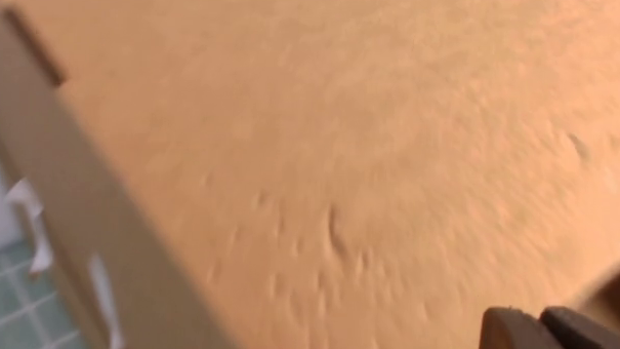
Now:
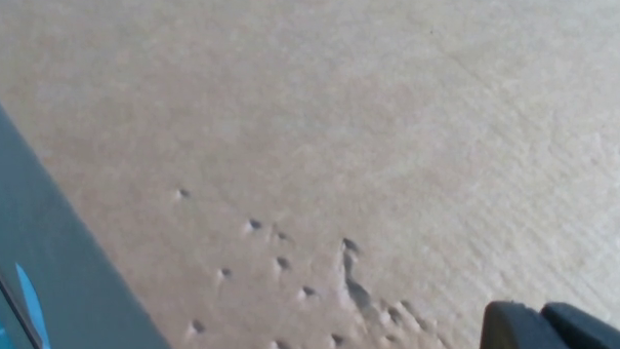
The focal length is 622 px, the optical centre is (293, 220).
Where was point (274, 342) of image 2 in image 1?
[274, 277]
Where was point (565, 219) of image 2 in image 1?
[512, 188]
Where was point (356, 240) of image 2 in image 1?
[339, 207]
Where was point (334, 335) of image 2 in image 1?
[319, 272]
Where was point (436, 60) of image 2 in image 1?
[414, 70]
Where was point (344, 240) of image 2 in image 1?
[331, 207]
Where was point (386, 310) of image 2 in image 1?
[360, 255]
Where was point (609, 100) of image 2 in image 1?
[563, 94]
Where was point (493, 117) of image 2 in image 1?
[459, 112]
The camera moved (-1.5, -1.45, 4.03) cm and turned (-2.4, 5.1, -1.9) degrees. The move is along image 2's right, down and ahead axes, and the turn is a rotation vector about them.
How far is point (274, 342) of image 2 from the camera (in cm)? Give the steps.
Match in image 1: (274, 277)
Lens distortion: small
With the camera's turn undone = (274, 277) rotated by (2.4, -5.1, 1.9) degrees = (217, 250)
Disparity in y = 250 - 342 = -92 px
Pixels from centre = 250 - 220 = 30 px
Depth = (focal length · move down - pixels from centre · move ahead) / disparity = (622 · (-1.45) - 30 · 4.03) / (-92) = (-901.9 - 120.9) / (-92) = -1022.8 / (-92) = 11.1 cm
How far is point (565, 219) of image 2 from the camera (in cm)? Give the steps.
Match in image 1: (512, 188)
Lens distortion: small
With the camera's turn undone = (512, 188) rotated by (2.4, -5.1, 1.9) degrees = (453, 169)
Disparity in x = 453 - 565 = -112 px
Pixels from centre = 453 - 293 = 160 px
Depth = (focal length · move right - pixels from centre · move ahead) / disparity = (622 · (-1.5) - 160 · 4.03) / (-112) = (-933 - 644.8) / (-112) = -1577.8 / (-112) = 14.1 cm
